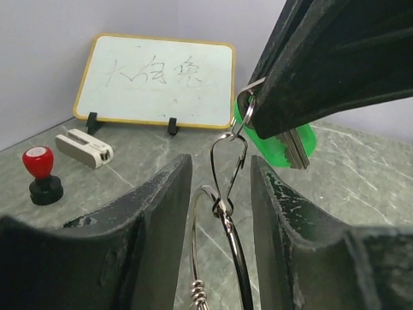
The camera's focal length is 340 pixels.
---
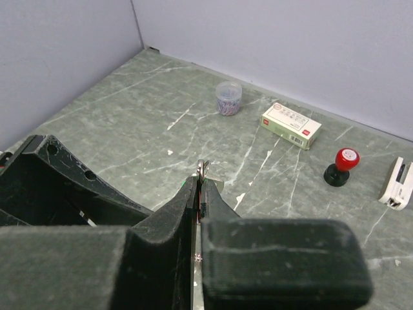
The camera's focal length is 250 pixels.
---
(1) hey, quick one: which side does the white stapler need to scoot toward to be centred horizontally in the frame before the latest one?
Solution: Right
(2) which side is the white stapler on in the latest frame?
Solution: Right
